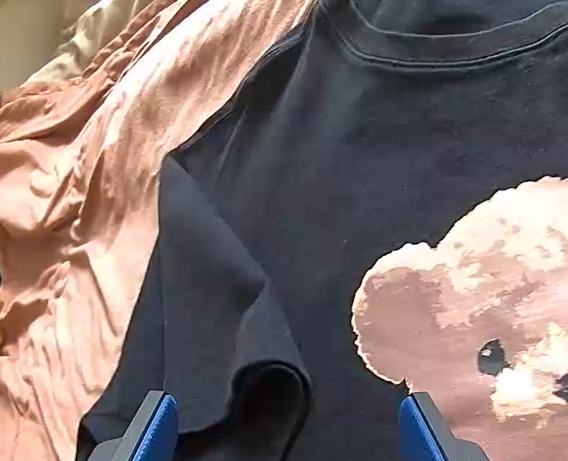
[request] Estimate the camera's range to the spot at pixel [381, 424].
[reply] approximately 14.8 centimetres
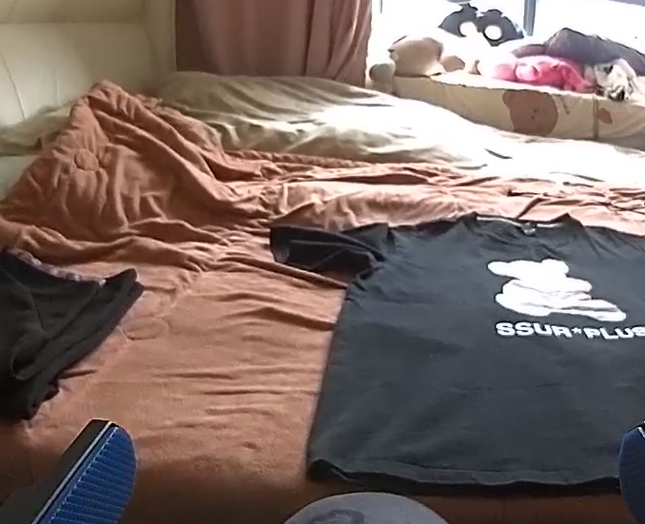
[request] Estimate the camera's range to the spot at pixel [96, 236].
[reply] approximately 90.2 centimetres
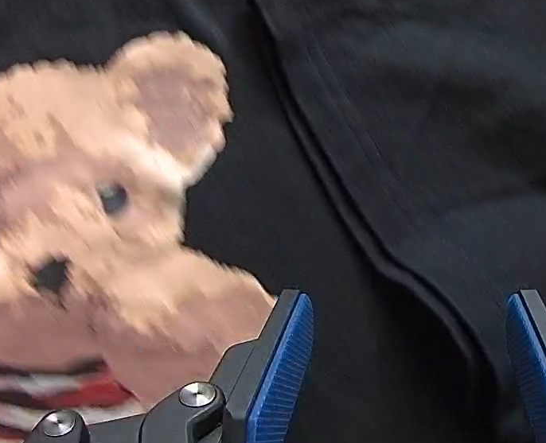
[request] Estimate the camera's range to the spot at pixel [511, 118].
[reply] approximately 16.4 centimetres
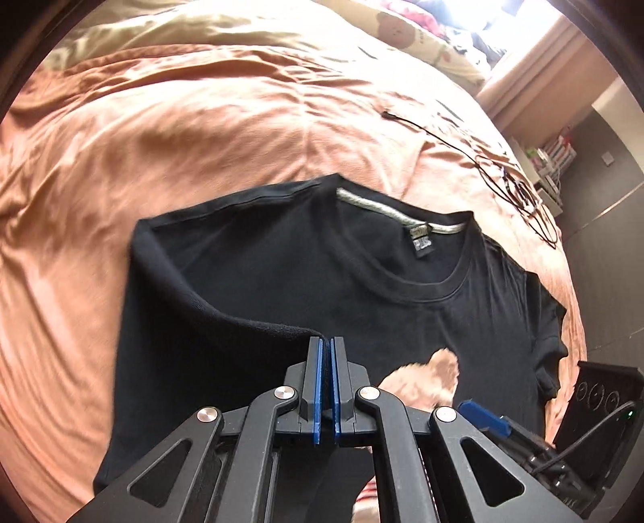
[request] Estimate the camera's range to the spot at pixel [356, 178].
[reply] approximately 24.0 centimetres
